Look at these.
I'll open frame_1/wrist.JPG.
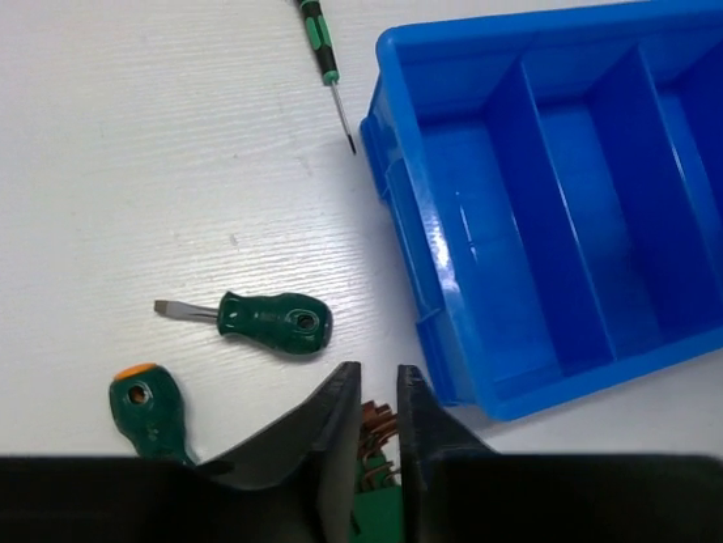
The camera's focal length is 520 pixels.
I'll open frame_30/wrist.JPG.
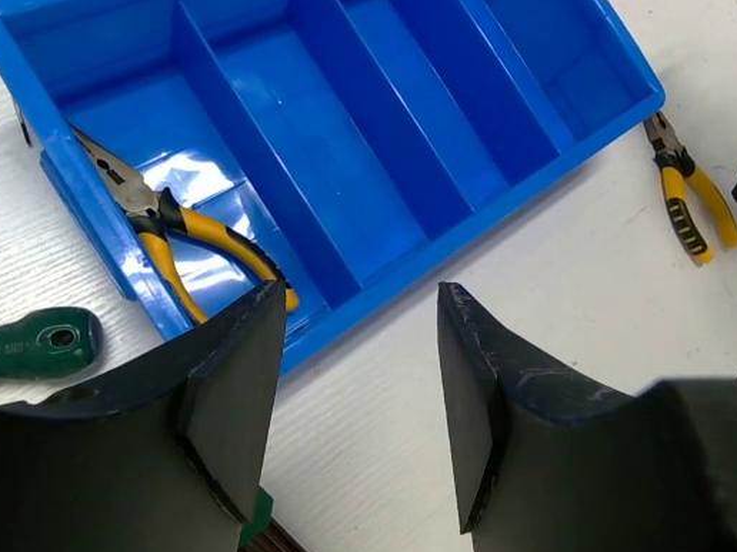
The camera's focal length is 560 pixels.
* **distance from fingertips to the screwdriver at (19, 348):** 18.8 centimetres.
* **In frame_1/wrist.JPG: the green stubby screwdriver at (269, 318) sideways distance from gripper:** Left by 6.3 centimetres.
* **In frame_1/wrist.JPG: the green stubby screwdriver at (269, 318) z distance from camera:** 27.2 centimetres.
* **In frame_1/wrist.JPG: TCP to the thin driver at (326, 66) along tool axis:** 24.6 centimetres.
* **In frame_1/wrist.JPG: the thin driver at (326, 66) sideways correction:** Left by 4.1 centimetres.
